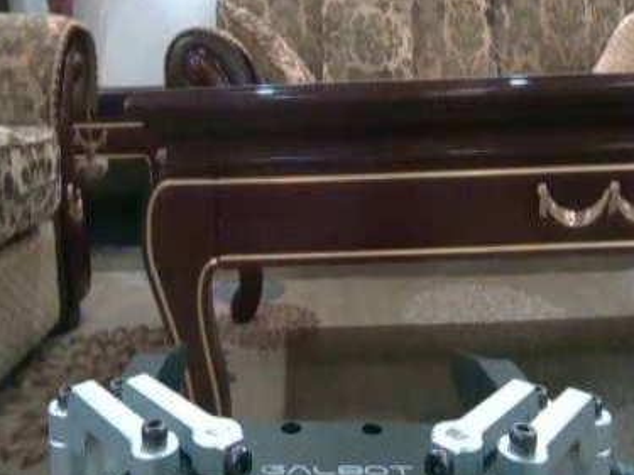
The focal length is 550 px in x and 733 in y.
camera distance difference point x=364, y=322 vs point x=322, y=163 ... 0.72 meters
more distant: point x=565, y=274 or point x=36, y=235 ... point x=565, y=274
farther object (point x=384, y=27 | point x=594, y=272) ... point x=384, y=27
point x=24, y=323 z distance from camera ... 1.25 meters
